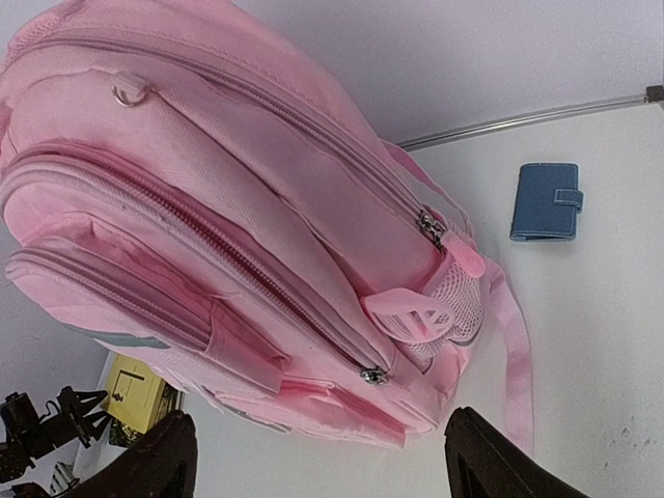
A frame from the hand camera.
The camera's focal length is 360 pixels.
Measured from the camera, the bag seen at (228, 229) is twelve centimetres away.
A straight line from the spot at pixel (325, 65) to the bag seen at (228, 229) would be forty-six centimetres long.
The estimated depth of the spot at pixel (568, 52) from the camera is thirty-six centimetres.
The spot at pixel (284, 26) appears at a camera distance of forty-four centimetres.
The distance between the lens and the spot at pixel (378, 349) is sixteen centimetres.
The blue wallet seen at (545, 202) lies at roughly thirty-four centimetres from the camera.
Between the spot at pixel (601, 251) and the spot at pixel (526, 43), the one more in the foreground is the spot at pixel (601, 251).
